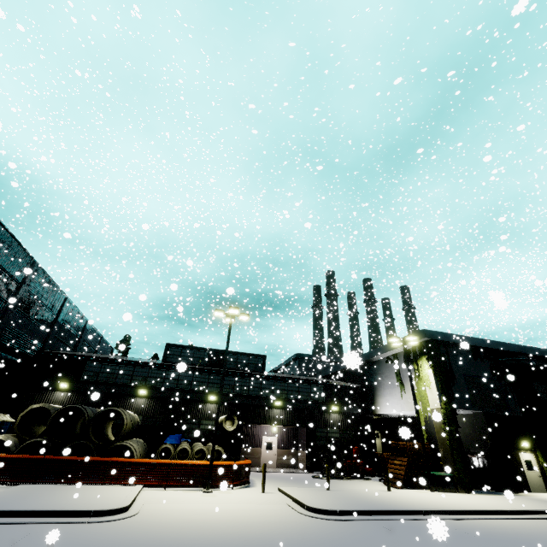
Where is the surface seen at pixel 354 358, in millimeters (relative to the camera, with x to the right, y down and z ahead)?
(803, 845, 2719)

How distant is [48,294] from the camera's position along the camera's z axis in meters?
27.9

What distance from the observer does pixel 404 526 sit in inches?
432

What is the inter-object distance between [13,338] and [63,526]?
72.8 feet

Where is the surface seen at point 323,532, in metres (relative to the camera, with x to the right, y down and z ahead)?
(1.78, 9.19, 9.73)

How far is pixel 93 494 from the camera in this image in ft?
38.7

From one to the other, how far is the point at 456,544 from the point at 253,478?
1396cm

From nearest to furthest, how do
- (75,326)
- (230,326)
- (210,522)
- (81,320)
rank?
1. (210,522)
2. (81,320)
3. (230,326)
4. (75,326)

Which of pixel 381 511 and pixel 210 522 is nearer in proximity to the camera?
pixel 210 522

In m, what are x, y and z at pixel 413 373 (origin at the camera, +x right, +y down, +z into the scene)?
(12.13, 8.64, 23.73)

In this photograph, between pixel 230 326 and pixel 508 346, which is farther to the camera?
pixel 508 346

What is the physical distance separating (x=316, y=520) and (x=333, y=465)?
1326 centimetres

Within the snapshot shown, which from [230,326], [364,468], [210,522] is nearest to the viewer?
[210,522]

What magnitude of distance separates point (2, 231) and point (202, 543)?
24.7 m

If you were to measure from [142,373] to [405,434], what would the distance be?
83.3 feet

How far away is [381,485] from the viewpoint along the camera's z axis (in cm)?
1959

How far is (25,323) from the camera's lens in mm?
25109

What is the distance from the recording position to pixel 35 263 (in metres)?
24.6

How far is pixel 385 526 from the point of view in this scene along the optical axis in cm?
1084

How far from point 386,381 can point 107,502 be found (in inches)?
941

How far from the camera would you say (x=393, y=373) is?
1027 inches

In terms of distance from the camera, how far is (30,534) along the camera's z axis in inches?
316
